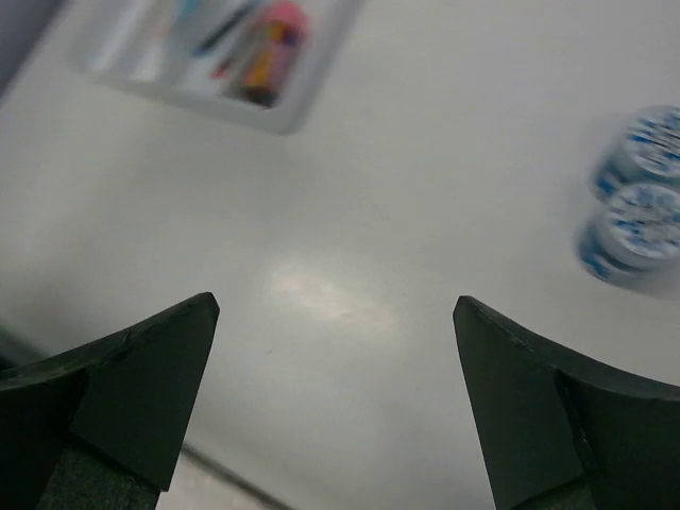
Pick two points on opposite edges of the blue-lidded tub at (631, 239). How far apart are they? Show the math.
True span ≈ 7.5 cm
Opposite edges: (629, 186), (629, 279)
Span in pixels = 279 − 186 = 93 px
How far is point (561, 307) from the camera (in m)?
0.36
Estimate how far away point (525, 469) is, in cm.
9.0
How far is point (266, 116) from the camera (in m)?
0.50
